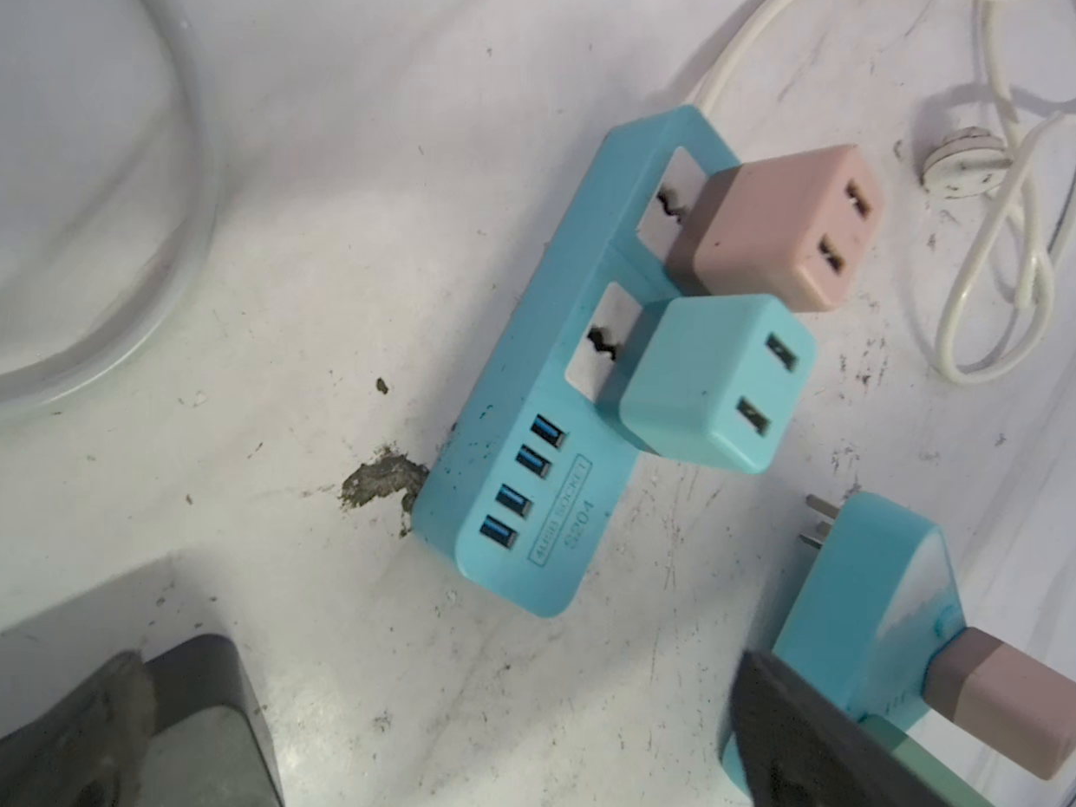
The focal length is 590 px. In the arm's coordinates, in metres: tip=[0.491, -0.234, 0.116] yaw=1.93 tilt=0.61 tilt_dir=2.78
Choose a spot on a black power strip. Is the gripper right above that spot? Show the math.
Black power strip: at (214, 751)
Going straight down, the gripper lands at: (316, 529)
Offset right in the picture ≈ -0.031 m
Offset up in the picture ≈ -0.039 m
Picture right, in the arm's axes = (cos(yaw), sin(yaw)) = (cos(1.93), sin(1.93)) = (-0.352, 0.936)
Picture up, in the arm's axes = (-sin(yaw), cos(yaw)) = (-0.936, -0.352)
Move = offset right · picture right + offset up · picture up = -0.031 · (-0.352, 0.936) + (-0.039) · (-0.936, -0.352) = (0.047, -0.015) m
New position = tip + move = (0.491, -0.234) + (0.047, -0.015) = (0.538, -0.249) m
Distance to move = √(0.047² + (-0.015)²) = 0.049 m
Lined up (within 0.02 m)? 0.049 ≥ 0.02, so no
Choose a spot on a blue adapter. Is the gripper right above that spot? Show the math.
Blue adapter: at (875, 609)
Going straight down, the gripper lands at: (316, 529)
Offset right in the picture ≈ 0.218 m
Offset up in the picture ≈ -0.050 m
Picture right, in the arm's axes = (cos(yaw), sin(yaw)) = (cos(1.93), sin(1.93)) = (-0.352, 0.936)
Picture up, in the arm's axes = (-sin(yaw), cos(yaw)) = (-0.936, -0.352)
Move = offset right · picture right + offset up · picture up = 0.218 · (-0.352, 0.936) + (-0.050) · (-0.936, -0.352) = (-0.030, 0.222) m
New position = tip + move = (0.491, -0.234) + (-0.030, 0.222) = (0.461, -0.012) m
Distance to move = √((-0.030)² + 0.222²) = 0.224 m
Lined up (within 0.02 m)? 0.224 ≥ 0.02, so no
